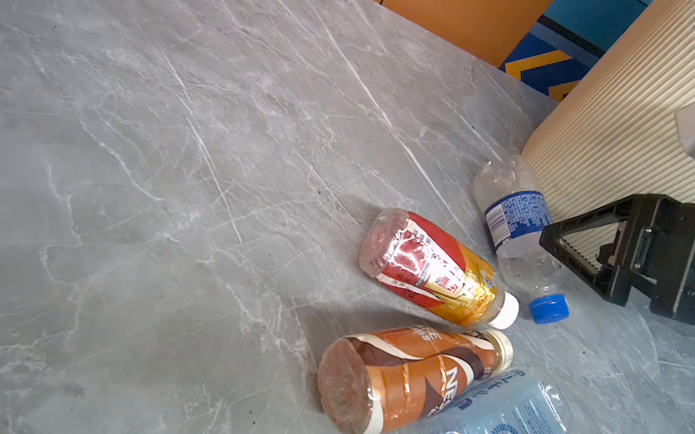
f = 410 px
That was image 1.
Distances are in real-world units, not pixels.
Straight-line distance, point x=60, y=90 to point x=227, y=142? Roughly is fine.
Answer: 13 centimeters
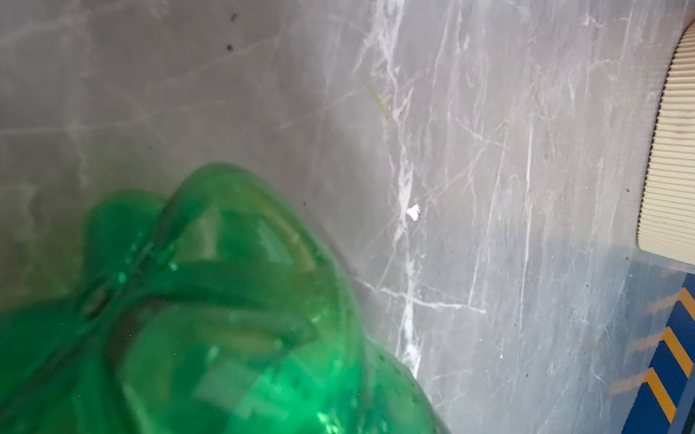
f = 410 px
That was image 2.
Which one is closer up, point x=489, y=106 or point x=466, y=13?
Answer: Point x=466, y=13
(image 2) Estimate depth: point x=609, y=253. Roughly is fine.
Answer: 36 centimeters
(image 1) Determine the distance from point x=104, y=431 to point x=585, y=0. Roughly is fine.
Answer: 69 centimeters
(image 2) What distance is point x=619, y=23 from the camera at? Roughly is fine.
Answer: 26 centimeters
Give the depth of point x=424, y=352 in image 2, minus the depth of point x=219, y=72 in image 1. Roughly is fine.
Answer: -21 centimeters
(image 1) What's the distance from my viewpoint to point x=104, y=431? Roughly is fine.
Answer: 22 centimeters
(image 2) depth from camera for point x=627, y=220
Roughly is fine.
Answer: 37 centimeters
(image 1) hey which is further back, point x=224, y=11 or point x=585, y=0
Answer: Point x=585, y=0
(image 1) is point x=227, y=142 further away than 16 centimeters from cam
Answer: Yes
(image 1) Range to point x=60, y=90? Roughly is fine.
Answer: 32 centimeters
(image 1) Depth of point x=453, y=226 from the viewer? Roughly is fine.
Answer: 42 centimeters
